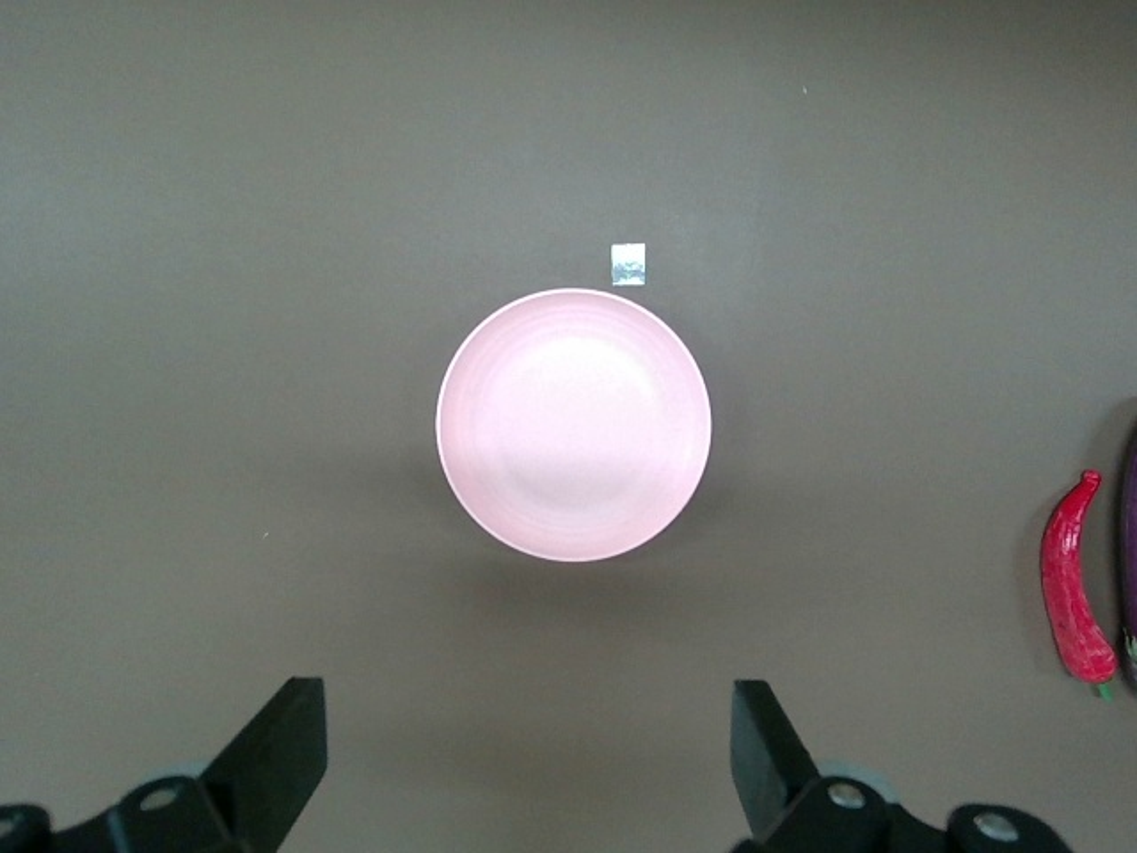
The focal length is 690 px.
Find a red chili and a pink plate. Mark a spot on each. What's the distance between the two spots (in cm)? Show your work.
Red chili: at (1079, 638), depth ≈ 50.9 cm
Pink plate: at (574, 422), depth ≈ 51.2 cm
Offset across the image ≈ 41.0 cm
Depth offset = 51.2 - 50.9 = 0.3 cm
Distance = sqrt(offset across the image^2 + depth offset^2) = sqrt(41.0^2 + 0.3^2) = 41.0 cm
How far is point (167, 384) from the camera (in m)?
0.525
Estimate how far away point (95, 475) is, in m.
0.539
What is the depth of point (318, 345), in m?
0.517
